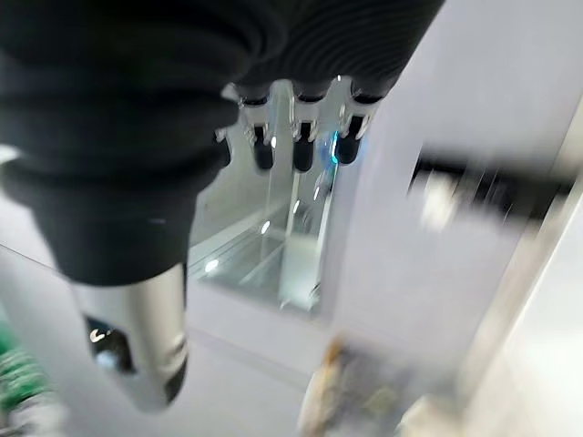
Q1. the depth at pixel (103, 187) in cm?
A1. The camera is 5.8 cm from pixel (103, 187).

Q2. Find the distance between pixel (167, 223) and pixel (320, 379). In cm, please.
A2. They're about 60.8 cm apart.

Q3. Work out which of pixel (366, 357) and pixel (275, 48) is closer to the camera.
A3. Pixel (275, 48) is the nearer one.

